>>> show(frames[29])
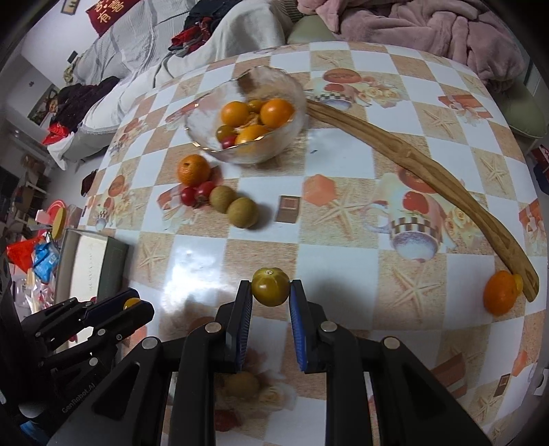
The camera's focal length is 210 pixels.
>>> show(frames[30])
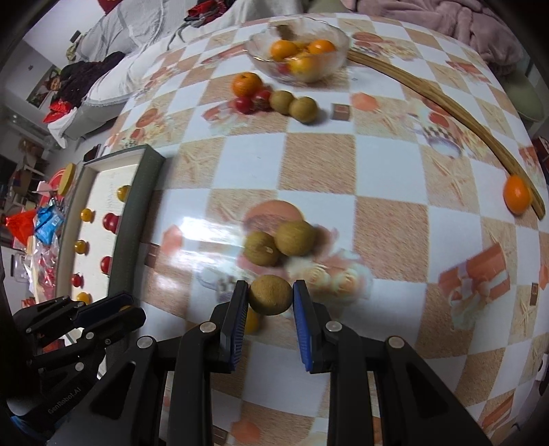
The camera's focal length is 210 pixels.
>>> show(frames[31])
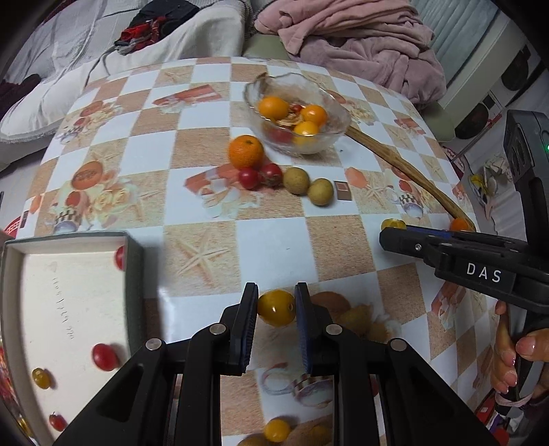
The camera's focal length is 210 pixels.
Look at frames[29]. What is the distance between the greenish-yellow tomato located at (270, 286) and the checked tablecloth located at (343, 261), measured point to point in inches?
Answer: The straight-line distance between the greenish-yellow tomato located at (270, 286) and the checked tablecloth located at (343, 261) is 2.8 in.
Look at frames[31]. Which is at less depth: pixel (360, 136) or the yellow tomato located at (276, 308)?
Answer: Looking at pixel (360, 136) and the yellow tomato located at (276, 308), what sits nearer the lens is the yellow tomato located at (276, 308).
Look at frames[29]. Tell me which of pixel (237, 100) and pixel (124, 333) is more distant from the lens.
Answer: When pixel (237, 100) and pixel (124, 333) are compared by camera distance, the farther is pixel (237, 100).
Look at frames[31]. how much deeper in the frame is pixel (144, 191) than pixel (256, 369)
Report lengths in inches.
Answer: Measured from the camera, pixel (144, 191) sits behind pixel (256, 369) by 1.4 in.
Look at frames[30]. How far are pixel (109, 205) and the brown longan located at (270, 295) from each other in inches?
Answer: Going straight from pixel (109, 205) to the brown longan located at (270, 295) covers 10.9 in.
